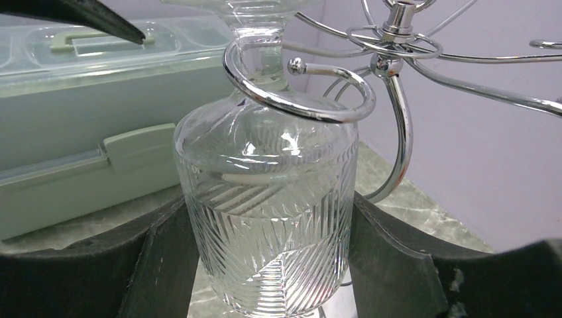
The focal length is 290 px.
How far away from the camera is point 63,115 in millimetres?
326

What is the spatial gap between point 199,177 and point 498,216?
1.679ft

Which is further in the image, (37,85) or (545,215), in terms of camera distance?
(545,215)

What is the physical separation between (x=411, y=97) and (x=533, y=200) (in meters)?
0.244

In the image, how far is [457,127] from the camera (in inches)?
18.46

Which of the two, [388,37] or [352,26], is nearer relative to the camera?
[388,37]

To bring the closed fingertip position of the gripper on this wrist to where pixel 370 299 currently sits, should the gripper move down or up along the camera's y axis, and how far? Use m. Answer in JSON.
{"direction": "down", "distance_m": 0.031}

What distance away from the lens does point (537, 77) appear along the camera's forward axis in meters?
0.367

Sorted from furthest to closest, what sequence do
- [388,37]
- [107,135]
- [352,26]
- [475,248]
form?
[352,26] → [475,248] → [107,135] → [388,37]

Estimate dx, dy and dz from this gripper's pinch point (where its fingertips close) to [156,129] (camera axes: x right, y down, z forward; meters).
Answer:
(-0.165, -0.056, 0.228)

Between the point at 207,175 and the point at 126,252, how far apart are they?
31 mm

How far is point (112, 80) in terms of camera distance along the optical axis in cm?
33.8

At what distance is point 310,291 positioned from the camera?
114mm

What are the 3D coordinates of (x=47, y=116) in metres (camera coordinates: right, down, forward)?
(-0.268, -0.046, 0.319)

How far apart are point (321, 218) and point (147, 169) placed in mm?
373

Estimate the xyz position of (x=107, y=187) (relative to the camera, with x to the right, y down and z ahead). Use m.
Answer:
(-0.248, 0.042, 0.397)

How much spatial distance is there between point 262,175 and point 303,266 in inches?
1.63

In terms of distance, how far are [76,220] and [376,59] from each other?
457 mm

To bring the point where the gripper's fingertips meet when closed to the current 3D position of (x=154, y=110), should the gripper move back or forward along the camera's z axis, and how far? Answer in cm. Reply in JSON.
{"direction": "forward", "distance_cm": 23.2}

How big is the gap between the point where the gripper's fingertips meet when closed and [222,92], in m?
0.320

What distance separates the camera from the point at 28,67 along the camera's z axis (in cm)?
31.2

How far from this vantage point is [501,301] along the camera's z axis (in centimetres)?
4.4

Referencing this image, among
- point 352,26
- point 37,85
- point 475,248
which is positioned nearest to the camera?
point 37,85

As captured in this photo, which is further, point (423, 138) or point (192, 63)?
point (423, 138)

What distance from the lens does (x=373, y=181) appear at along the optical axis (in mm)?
552

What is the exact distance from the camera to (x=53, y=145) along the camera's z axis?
1.100 ft

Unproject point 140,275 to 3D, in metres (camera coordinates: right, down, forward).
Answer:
(-0.041, 0.033, 0.080)
